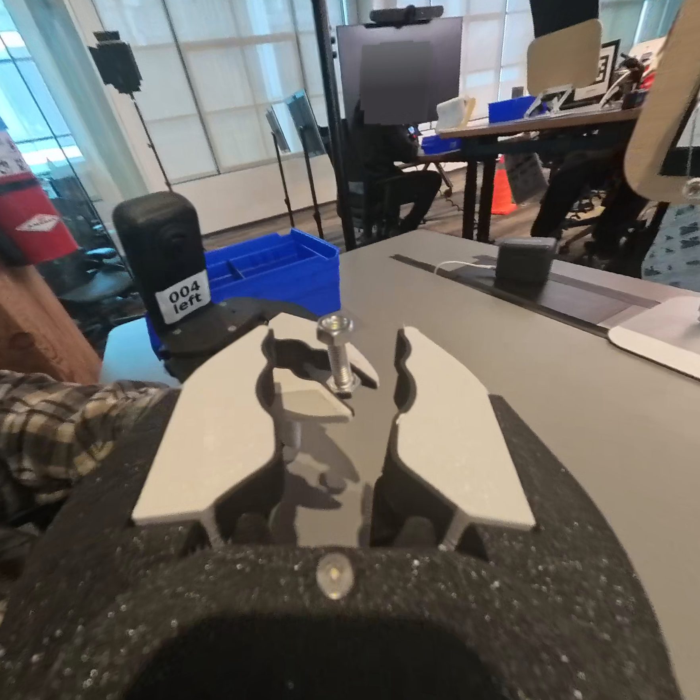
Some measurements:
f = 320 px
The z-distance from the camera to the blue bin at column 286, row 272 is 0.45 metres.
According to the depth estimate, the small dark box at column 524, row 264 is 0.52 metres from the camera.
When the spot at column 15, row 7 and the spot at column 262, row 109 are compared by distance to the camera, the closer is the spot at column 15, row 7.
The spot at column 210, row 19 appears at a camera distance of 3.72 metres.
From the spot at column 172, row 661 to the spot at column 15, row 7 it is 5.10 metres.
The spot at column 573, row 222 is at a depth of 2.48 metres.
